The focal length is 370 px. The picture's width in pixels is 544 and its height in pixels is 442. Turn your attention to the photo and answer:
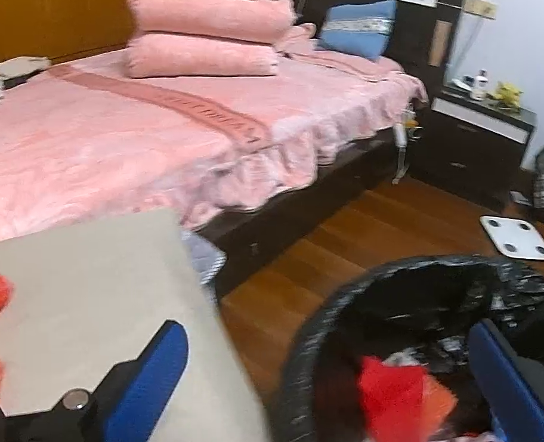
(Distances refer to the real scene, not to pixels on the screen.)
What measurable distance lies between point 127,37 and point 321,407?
371.6 cm

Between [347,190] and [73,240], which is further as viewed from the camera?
[347,190]

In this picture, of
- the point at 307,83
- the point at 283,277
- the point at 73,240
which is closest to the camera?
the point at 73,240

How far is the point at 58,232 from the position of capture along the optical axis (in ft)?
1.35

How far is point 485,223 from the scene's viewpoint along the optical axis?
1.41m

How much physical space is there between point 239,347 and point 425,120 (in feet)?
4.36

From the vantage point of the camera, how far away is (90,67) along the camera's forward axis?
5.076ft

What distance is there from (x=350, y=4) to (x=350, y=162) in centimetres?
116.5

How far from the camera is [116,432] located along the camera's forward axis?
0.229 ft

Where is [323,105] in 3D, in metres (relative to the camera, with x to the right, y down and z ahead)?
(0.161, -0.376, 1.149)

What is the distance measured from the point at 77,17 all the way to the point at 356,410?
3.51 meters

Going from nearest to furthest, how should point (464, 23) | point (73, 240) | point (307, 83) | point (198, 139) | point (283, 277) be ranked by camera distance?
point (73, 240) → point (198, 139) → point (283, 277) → point (307, 83) → point (464, 23)

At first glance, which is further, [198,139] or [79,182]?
[198,139]

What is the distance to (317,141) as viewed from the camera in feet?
3.66

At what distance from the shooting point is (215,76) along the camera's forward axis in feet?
4.33

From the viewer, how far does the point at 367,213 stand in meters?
1.44

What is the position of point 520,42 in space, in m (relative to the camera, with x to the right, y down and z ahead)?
(1.236, -0.950, 1.406)

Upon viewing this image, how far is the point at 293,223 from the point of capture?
115.8cm

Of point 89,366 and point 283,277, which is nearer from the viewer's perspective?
point 89,366

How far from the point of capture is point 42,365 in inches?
10.11

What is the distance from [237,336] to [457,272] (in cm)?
67.8

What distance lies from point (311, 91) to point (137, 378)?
4.151 feet

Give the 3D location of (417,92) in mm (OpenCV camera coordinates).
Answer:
(724, -666, 1694)
